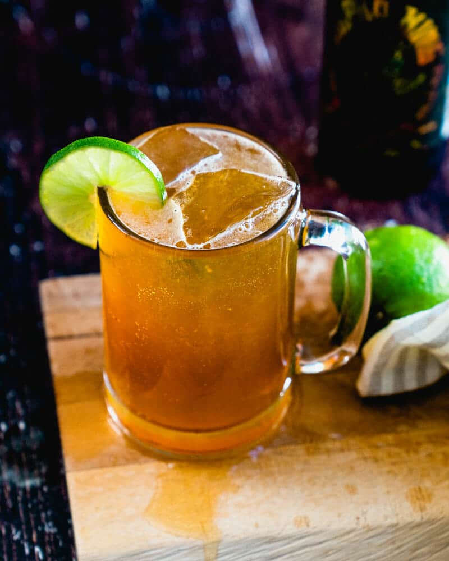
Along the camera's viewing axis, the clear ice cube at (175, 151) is 55.6 centimeters out.
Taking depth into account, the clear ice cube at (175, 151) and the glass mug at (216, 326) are 8.5 centimeters apart.
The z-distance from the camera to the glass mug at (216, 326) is 52.6 centimeters.
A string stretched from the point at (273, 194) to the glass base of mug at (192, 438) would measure 11.9 centimeters.
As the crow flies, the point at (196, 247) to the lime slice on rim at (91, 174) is 5.6 centimeters.
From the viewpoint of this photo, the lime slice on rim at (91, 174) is 52.2 centimeters away.
